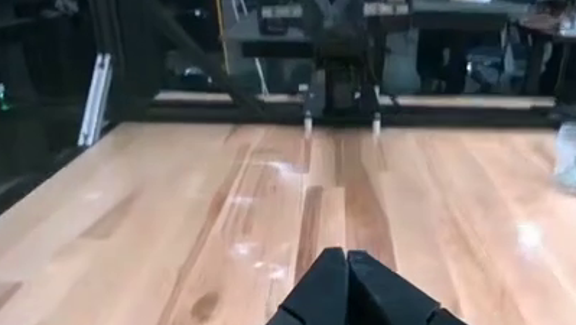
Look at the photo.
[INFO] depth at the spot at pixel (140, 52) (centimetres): 82
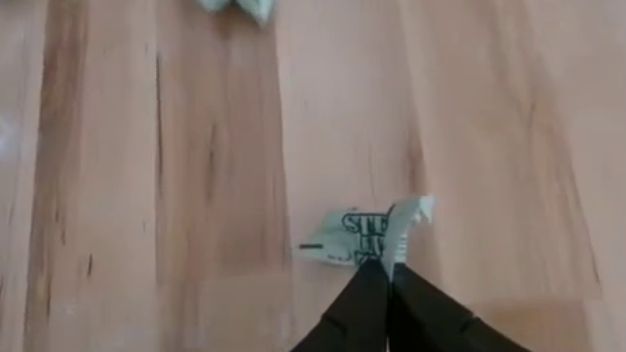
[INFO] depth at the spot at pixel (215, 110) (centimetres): 16
